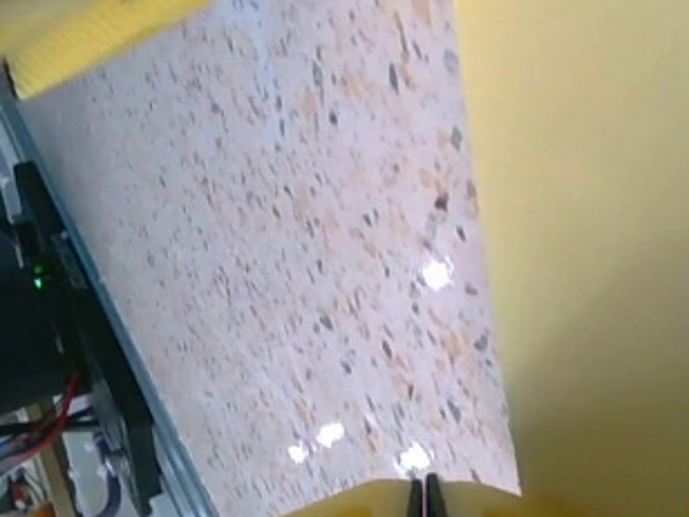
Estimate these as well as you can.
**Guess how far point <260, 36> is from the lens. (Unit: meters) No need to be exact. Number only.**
0.13

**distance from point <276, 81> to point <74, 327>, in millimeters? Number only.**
289

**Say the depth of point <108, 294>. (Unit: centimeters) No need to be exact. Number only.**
36

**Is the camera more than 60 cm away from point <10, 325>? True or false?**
false

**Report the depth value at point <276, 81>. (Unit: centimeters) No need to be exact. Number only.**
13

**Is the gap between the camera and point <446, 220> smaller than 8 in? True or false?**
true

